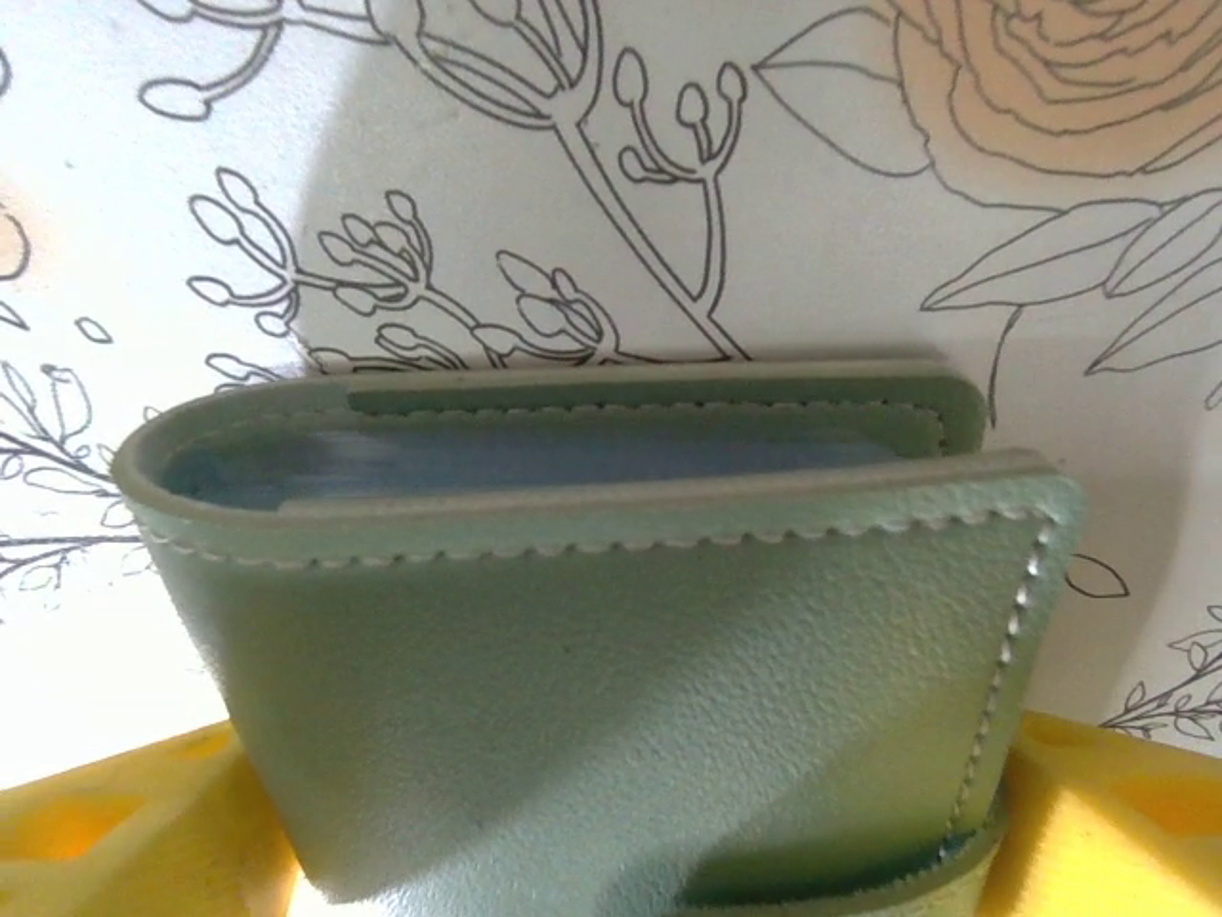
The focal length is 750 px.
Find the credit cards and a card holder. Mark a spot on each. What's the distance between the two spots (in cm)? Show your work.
Credit cards: at (573, 459), depth ≈ 7.1 cm
Card holder: at (611, 650), depth ≈ 5.8 cm
Offset in the image plane ≈ 1.5 cm
Depth offset = 7.1 - 5.8 = 1.3 cm
Total distance = √(offset in the image plane² + depth offset²) = √(1.5² + 1.3²) = 2.0 cm
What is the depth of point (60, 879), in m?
0.057
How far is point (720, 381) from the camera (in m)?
0.068
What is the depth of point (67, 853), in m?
0.070
